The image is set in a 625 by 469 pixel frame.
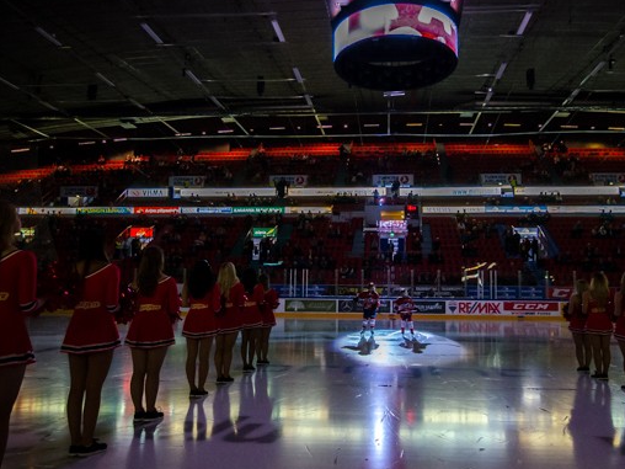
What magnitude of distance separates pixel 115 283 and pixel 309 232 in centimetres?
2118

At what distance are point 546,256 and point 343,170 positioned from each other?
42.9 feet

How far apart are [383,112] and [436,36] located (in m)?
15.2

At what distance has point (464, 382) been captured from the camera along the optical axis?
6397 millimetres

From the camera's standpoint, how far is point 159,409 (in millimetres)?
5380

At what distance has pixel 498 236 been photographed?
76.1 ft

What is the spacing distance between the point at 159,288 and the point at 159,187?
25.6 metres

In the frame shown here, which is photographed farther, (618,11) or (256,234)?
(256,234)

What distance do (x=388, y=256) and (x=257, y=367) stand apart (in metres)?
14.7

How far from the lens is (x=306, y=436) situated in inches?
163

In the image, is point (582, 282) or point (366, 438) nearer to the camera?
point (366, 438)

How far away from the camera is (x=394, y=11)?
317 inches

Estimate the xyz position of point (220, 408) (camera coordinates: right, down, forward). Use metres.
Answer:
(-1.00, 1.96, 5.29)

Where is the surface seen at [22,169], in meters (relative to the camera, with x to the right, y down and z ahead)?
(-19.01, -4.27, 33.62)

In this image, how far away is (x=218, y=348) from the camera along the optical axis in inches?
268

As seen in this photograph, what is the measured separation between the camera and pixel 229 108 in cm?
2413

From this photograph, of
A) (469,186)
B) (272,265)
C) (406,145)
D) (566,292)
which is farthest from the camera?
(406,145)

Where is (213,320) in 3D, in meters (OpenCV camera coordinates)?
(-1.21, 1.09, 5.95)

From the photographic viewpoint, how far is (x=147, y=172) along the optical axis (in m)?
30.9

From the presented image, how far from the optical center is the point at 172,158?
3303 cm

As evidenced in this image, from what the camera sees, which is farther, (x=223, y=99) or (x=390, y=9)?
(x=223, y=99)

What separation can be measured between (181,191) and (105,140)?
7491 mm

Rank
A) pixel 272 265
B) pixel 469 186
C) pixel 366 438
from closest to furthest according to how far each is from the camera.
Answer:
1. pixel 366 438
2. pixel 272 265
3. pixel 469 186
